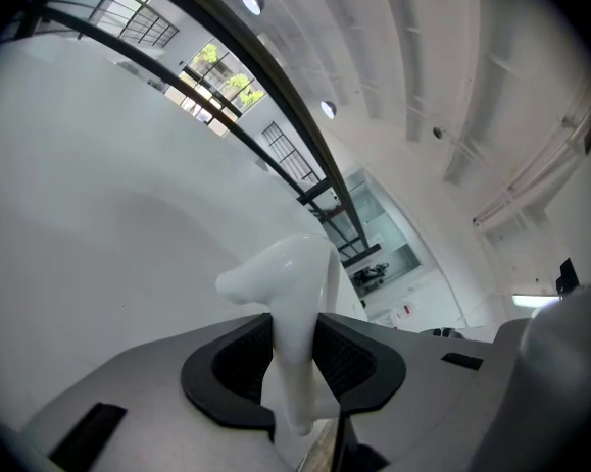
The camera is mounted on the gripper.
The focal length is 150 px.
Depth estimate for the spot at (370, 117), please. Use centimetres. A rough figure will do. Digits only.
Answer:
538
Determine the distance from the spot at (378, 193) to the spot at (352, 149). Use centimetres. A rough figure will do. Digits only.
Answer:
246
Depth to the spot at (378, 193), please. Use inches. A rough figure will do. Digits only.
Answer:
270
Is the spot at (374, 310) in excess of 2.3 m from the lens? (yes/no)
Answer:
Yes.
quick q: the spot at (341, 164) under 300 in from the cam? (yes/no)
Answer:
Yes.
